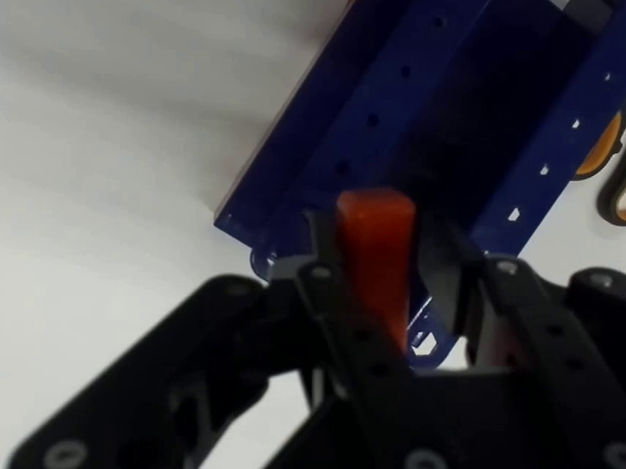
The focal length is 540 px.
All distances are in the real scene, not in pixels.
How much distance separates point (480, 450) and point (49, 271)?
304 millimetres

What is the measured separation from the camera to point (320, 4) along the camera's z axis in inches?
12.44

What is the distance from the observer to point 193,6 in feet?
1.02

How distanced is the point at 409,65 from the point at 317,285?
0.16 metres

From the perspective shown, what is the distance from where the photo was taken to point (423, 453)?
70mm

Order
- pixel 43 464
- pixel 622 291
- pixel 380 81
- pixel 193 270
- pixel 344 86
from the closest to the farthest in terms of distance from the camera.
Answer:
pixel 43 464 < pixel 622 291 < pixel 380 81 < pixel 344 86 < pixel 193 270

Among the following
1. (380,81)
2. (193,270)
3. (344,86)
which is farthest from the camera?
(193,270)

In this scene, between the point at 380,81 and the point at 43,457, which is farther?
the point at 380,81

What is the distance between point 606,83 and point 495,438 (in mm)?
206

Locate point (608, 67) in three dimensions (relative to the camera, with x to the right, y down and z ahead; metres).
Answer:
(0.127, -0.072, 0.234)

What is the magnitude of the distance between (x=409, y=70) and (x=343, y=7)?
98mm

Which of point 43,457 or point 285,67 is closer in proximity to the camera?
point 43,457

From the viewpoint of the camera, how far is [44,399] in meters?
0.33

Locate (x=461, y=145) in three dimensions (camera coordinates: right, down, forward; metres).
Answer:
(0.083, -0.050, 0.301)

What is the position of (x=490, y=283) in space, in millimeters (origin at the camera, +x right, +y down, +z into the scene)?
(39, 11, 120)

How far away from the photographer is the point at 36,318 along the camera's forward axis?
32.6cm

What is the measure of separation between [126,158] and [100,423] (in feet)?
0.85

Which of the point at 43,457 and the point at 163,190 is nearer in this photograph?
the point at 43,457

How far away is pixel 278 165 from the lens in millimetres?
294

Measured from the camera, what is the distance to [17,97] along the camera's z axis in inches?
12.17

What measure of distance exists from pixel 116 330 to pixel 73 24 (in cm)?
18.2

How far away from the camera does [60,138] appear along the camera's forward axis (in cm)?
31.4

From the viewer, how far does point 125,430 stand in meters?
0.08
